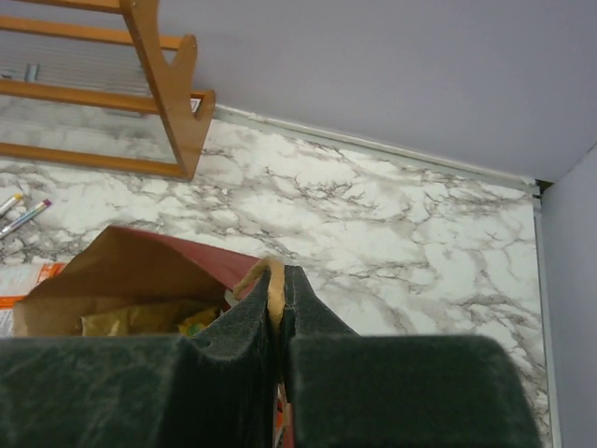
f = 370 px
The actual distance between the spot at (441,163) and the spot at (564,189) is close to 21.0 cm.
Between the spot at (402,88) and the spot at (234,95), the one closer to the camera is the spot at (402,88).
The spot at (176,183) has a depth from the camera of 60.0 cm.
